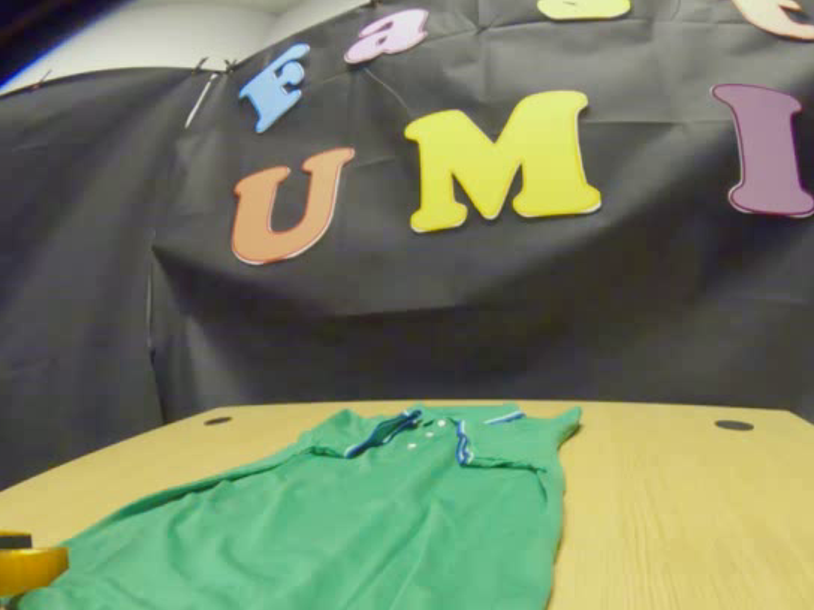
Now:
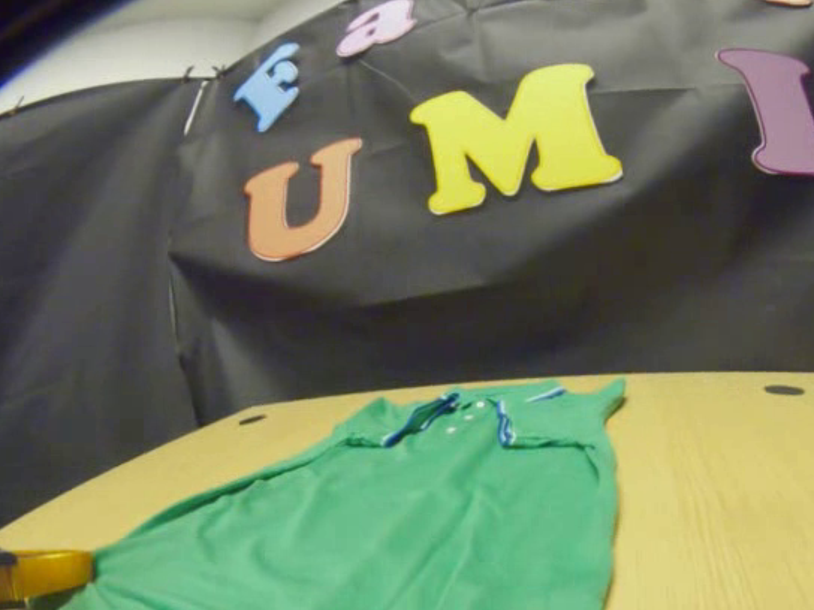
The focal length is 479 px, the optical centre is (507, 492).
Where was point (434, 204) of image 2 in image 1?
[416, 221]
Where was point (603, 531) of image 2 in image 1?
[547, 548]
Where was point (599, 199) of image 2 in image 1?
[575, 228]
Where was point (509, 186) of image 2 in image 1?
[490, 209]
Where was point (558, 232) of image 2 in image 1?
[532, 258]
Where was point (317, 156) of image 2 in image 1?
[310, 162]
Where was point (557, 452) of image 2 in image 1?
[510, 473]
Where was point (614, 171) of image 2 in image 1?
[593, 201]
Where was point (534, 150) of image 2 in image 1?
[519, 175]
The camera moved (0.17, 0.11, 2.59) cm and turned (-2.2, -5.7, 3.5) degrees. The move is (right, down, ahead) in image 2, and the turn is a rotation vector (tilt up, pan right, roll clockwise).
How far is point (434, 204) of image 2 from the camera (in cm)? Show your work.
In image 1: (416, 221)
Lens distortion: too large to triangulate
Estimated depth ~ 69.2 cm
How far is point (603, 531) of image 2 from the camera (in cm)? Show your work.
In image 1: (547, 548)
Lens distortion: too large to triangulate
Estimated depth ~ 26.3 cm
